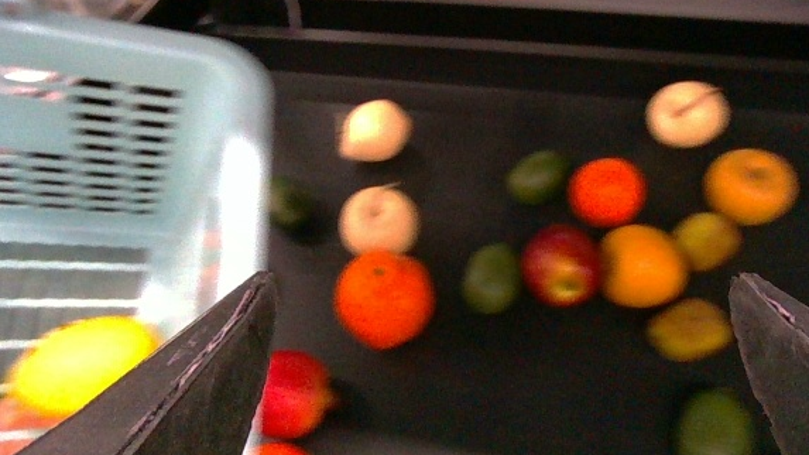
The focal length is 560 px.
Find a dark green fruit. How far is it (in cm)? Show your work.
Location: (538, 178)
Opposite edges: (511, 195), (566, 159)
Size in pixels = sqrt((566 - 511)^2 + (195 - 159)^2) = 66 px
True size: about 8.5 cm
Depth = focal length * true size / size in pixels = 560 * 8.5 / 66 = 72.1 cm
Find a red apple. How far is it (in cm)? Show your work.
Location: (559, 260)
Opposite edges: (561, 225), (561, 305)
Size in pixels = 305 - 225 = 80 px
True size: about 8.5 cm
Depth = focal length * true size / size in pixels = 560 * 8.5 / 80 = 59.5 cm
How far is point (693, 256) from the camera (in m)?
0.623
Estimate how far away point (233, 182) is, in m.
0.234
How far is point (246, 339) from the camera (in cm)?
8.6
